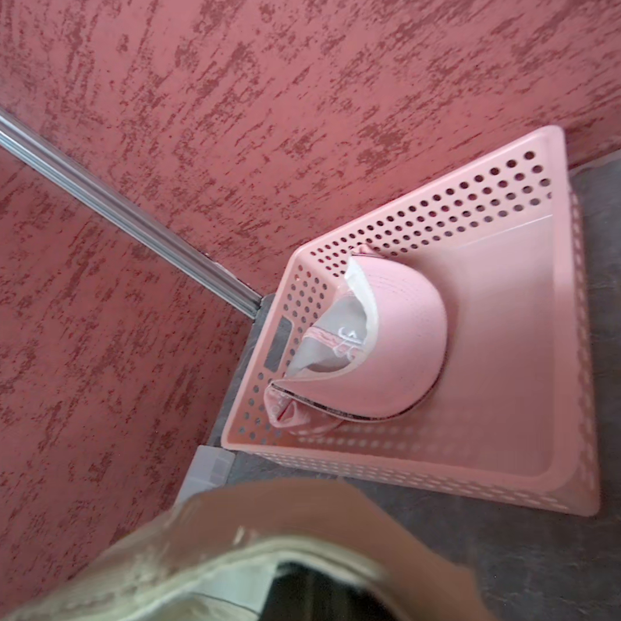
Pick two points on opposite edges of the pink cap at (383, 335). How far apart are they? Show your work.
Physical size ≈ 15.3 cm
Edge pixels: (332, 415), (422, 275)
Apparent size = √((422 − 332)² + (415 − 275)²) = 166 px
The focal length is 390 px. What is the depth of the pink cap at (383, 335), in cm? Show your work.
Depth = focal length × physical size ÷ apparent size = 390 × 15.3 ÷ 166 = 35.9 cm
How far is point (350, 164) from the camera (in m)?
0.48
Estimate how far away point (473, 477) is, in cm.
21.1
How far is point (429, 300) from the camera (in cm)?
37.8
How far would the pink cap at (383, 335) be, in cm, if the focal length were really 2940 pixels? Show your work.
Depth = focal length × physical size ÷ apparent size = 2940 × 15.3 ÷ 166 = 271.0 cm
